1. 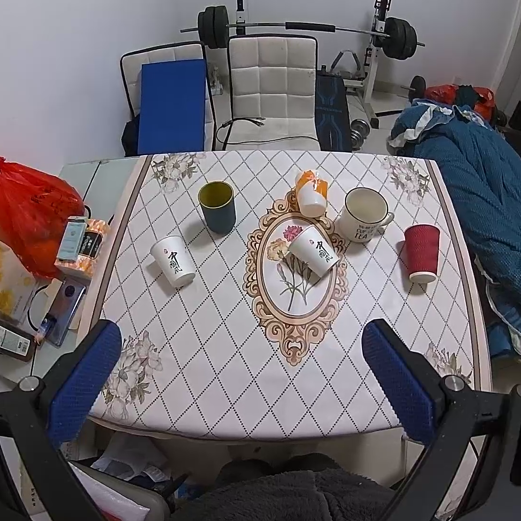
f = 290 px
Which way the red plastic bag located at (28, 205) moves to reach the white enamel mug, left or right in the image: right.
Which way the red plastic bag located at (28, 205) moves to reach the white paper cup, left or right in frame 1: right.
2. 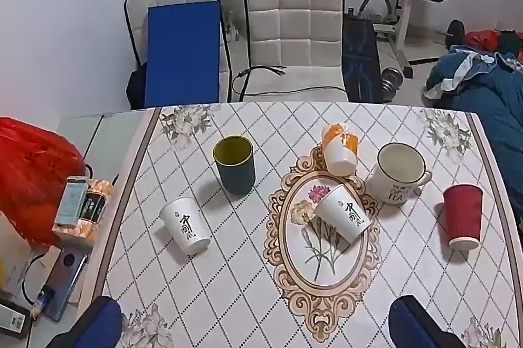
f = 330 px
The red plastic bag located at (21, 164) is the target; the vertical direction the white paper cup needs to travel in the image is up.
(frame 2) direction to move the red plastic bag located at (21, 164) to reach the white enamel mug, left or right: right
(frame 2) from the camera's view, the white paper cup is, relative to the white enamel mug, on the left.
